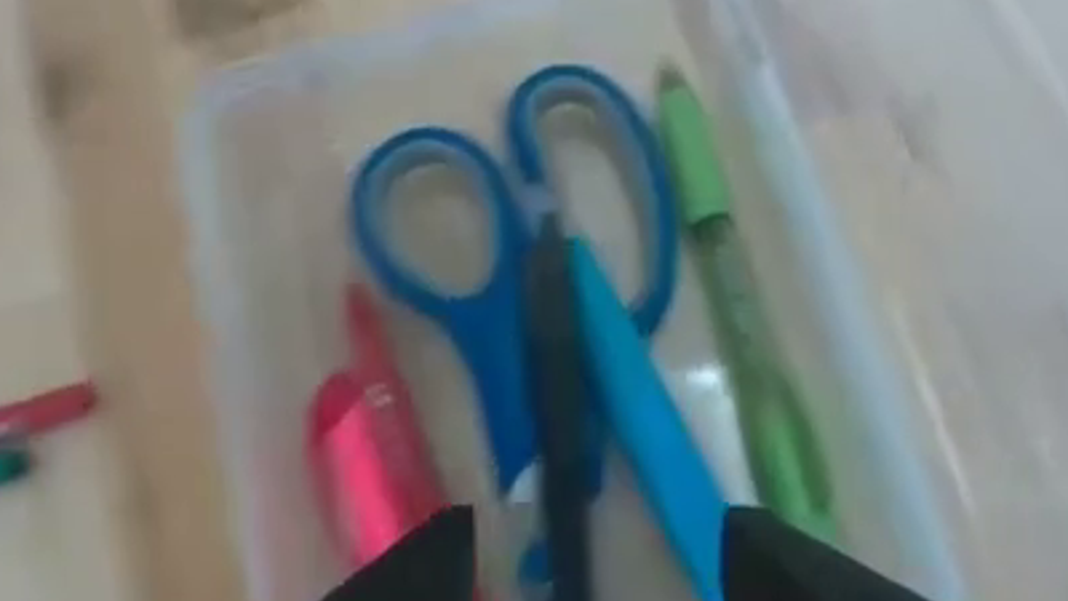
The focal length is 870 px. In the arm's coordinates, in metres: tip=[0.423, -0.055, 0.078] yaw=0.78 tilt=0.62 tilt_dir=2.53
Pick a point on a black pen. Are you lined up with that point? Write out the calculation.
Black pen: pixel (556, 442)
Going straight down, the gripper lands at: (616, 572)
Offset right in the picture ≈ -0.012 m
Offset up in the picture ≈ 0.028 m
Picture right, in the arm's axes = (cos(yaw), sin(yaw)) = (cos(0.78), sin(0.78)) = (0.711, 0.703)
Picture up, in the arm's axes = (-sin(yaw), cos(yaw)) = (-0.703, 0.711)
Move = offset right × picture right + offset up × picture up = -0.012 × (0.711, 0.703) + 0.028 × (-0.703, 0.711) = (-0.028, 0.011) m
Target = tip + move = (0.423, -0.055) + (-0.028, 0.011) = (0.395, -0.044) m
Length of the move = √((-0.028)² + 0.011²) = 0.030 m
Lined up (within 0.02 m)? 0.030 ≥ 0.02, so no
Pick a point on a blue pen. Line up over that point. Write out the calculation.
Blue pen: pixel (636, 442)
Going straight down, the gripper lands at: (616, 572)
Offset right in the picture ≈ 0.006 m
Offset up in the picture ≈ 0.027 m
Picture right, in the arm's axes = (cos(yaw), sin(yaw)) = (cos(0.78), sin(0.78)) = (0.711, 0.703)
Picture up, in the arm's axes = (-sin(yaw), cos(yaw)) = (-0.703, 0.711)
Move = offset right × picture right + offset up × picture up = 0.006 × (0.711, 0.703) + 0.027 × (-0.703, 0.711) = (-0.015, 0.023) m
Target = tip + move = (0.423, -0.055) + (-0.015, 0.023) = (0.408, -0.032) m
Length of the move = √((-0.015)² + 0.023²) = 0.027 m
Already lined up (within 0.02 m)? 0.027 ≥ 0.02, so no
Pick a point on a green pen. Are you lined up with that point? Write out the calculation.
Green pen: pixel (743, 305)
Going straight down, the gripper lands at: (616, 572)
Offset right in the picture ≈ 0.031 m
Offset up in the picture ≈ 0.061 m
Picture right, in the arm's axes = (cos(yaw), sin(yaw)) = (cos(0.78), sin(0.78)) = (0.711, 0.703)
Picture up, in the arm's axes = (-sin(yaw), cos(yaw)) = (-0.703, 0.711)
Move = offset right × picture right + offset up × picture up = 0.031 × (0.711, 0.703) + 0.061 × (-0.703, 0.711) = (-0.021, 0.065) m
Target = tip + move = (0.423, -0.055) + (-0.021, 0.065) = (0.402, 0.010) m
Length of the move = √((-0.021)² + 0.065²) = 0.068 m
Lined up (within 0.02 m)? 0.068 ≥ 0.02, so no
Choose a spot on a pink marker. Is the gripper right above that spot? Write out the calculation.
Pink marker: pixel (369, 450)
Going straight down, the gripper lands at: (616, 572)
Offset right in the picture ≈ -0.055 m
Offset up in the picture ≈ 0.027 m
Picture right, in the arm's axes = (cos(yaw), sin(yaw)) = (cos(0.78), sin(0.78)) = (0.711, 0.703)
Picture up, in the arm's axes = (-sin(yaw), cos(yaw)) = (-0.703, 0.711)
Move = offset right × picture right + offset up × picture up = -0.055 × (0.711, 0.703) + 0.027 × (-0.703, 0.711) = (-0.058, -0.019) m
Target = tip + move = (0.423, -0.055) + (-0.058, -0.019) = (0.365, -0.074) m
Length of the move = √((-0.058)² + (-0.019)²) = 0.061 m
Lined up (within 0.02 m)? 0.061 ≥ 0.02, so no
